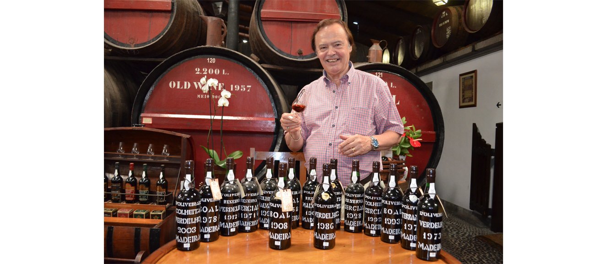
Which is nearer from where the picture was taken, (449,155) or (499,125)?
(499,125)

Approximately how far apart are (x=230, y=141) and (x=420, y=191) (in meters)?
1.59

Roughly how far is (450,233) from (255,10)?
9.69 ft

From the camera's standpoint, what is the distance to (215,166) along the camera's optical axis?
2213 mm

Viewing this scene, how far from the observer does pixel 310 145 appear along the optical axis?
5.75ft

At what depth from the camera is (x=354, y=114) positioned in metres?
1.71

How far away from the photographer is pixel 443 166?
15.3ft

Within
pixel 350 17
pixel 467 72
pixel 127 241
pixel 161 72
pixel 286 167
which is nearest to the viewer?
pixel 286 167

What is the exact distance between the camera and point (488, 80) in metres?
3.64

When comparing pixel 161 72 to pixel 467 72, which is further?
pixel 467 72

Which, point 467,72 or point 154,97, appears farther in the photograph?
point 467,72

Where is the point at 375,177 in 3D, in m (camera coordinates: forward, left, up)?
(1.24, -0.28, -0.18)

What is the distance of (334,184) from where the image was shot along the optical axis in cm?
123

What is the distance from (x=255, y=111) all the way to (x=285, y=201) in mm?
1390

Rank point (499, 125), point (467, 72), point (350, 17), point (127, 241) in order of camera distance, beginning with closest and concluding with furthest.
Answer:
point (127, 241)
point (499, 125)
point (467, 72)
point (350, 17)

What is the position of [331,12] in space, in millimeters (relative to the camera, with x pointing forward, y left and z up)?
(2463, -213, 919)

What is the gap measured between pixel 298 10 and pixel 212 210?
5.96 feet

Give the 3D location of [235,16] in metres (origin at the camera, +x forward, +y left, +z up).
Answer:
(2.86, 0.61, 1.03)

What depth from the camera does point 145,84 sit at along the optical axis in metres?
2.31

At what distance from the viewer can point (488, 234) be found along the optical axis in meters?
3.30

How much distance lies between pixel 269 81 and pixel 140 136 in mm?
964

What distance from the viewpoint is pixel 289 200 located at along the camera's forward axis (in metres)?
1.06

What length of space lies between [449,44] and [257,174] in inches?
106
